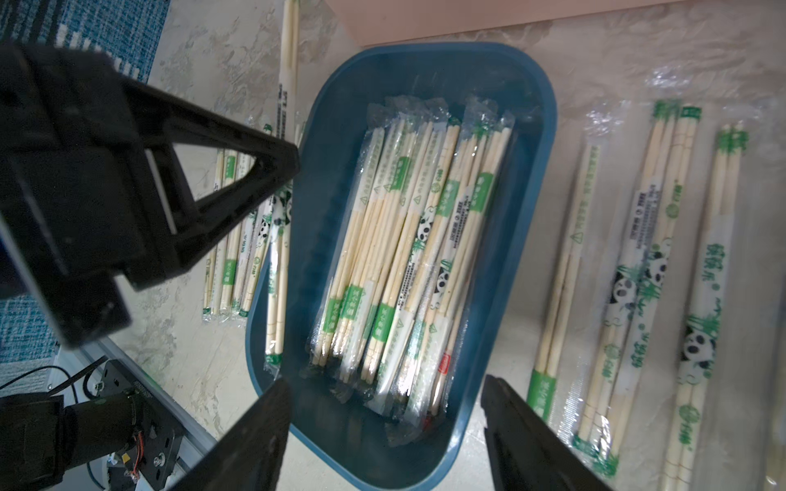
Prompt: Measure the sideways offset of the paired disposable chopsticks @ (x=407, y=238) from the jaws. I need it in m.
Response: The off-center distance of the paired disposable chopsticks @ (x=407, y=238) from the gripper centerline is 0.014 m right.

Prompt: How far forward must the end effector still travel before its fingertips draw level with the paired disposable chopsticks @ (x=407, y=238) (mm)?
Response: Along where the gripper points, the separation between its tips and the paired disposable chopsticks @ (x=407, y=238) is 137 mm.

